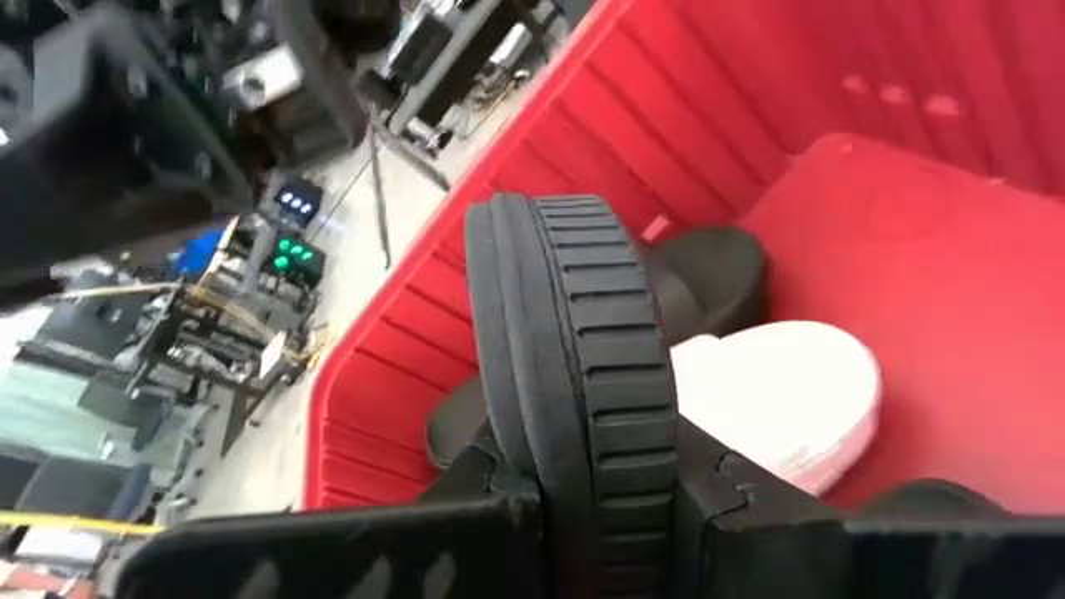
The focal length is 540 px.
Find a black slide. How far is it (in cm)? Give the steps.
Pixel: (573, 333)
Edges: (487, 409), (673, 383)
Span in pixels = sqrt((673 - 487)^2 + (409 - 383)^2) = 188 px
True span: about 2.7 cm
Depth = focal length * true span / span in pixels = 540 * 2.7 / 188 = 7.8 cm
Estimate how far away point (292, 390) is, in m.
3.87
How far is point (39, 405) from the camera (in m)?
4.36
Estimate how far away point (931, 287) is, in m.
0.31
